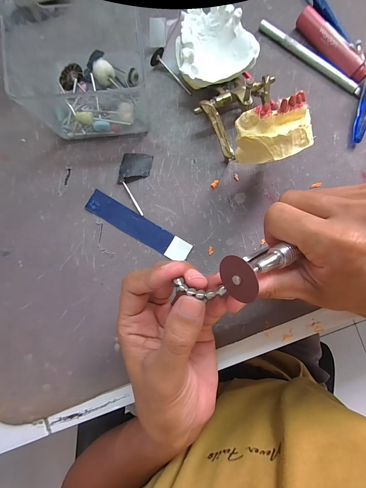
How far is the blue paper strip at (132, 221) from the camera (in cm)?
22.1
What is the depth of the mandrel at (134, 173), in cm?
22.2
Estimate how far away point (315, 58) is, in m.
0.23
